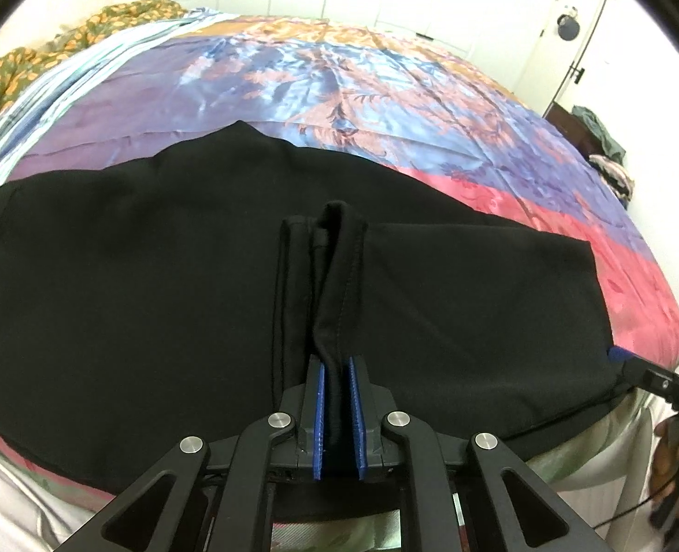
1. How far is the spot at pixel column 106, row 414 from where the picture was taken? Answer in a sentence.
From the viewpoint of this photo, the spot at pixel column 106, row 414 is 8.6 cm away.
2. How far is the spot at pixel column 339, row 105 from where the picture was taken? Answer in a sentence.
From the viewpoint of this photo, the spot at pixel column 339, row 105 is 31.1 cm away.
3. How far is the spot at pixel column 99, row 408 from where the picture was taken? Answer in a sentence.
From the viewpoint of this photo, the spot at pixel column 99, row 408 is 8.6 cm away.
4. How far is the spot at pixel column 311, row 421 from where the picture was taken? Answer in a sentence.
From the viewpoint of this photo, the spot at pixel column 311, row 421 is 7.6 cm away.
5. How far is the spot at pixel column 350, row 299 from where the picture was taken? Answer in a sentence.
From the viewpoint of this photo, the spot at pixel column 350, row 299 is 13.5 cm away.
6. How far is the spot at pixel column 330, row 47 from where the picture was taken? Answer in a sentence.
From the viewpoint of this photo, the spot at pixel column 330, row 47 is 52.5 cm away.
